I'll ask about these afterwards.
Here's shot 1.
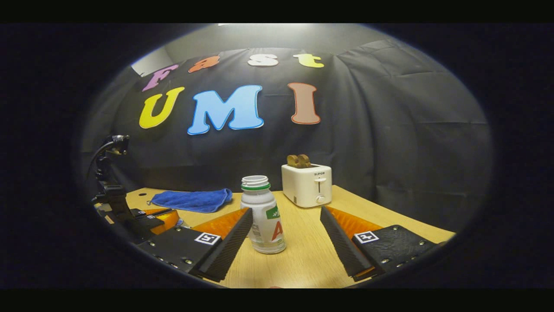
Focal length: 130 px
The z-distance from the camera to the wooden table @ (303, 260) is 17.6 cm.
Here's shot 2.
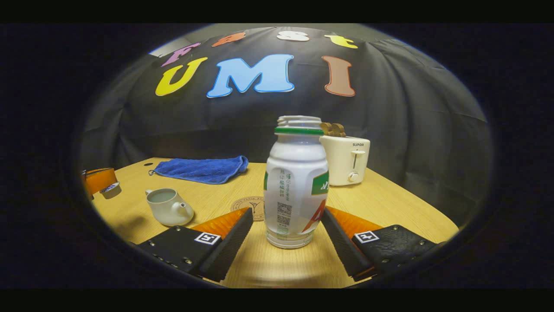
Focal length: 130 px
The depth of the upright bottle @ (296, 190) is 10.6 cm.
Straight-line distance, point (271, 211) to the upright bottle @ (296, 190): 4.2 cm.
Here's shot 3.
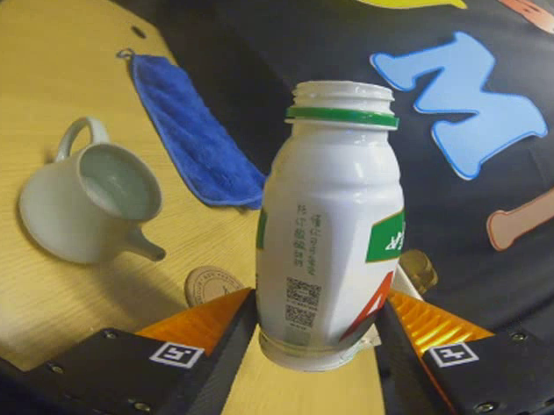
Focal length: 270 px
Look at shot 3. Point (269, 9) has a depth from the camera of 45.4 cm.
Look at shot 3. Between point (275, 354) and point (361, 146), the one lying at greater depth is point (275, 354).
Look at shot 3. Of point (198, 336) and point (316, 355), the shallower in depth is point (198, 336).
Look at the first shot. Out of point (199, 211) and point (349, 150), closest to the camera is point (199, 211).
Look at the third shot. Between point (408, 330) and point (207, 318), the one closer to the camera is point (408, 330).
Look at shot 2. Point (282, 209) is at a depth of 11.7 cm.
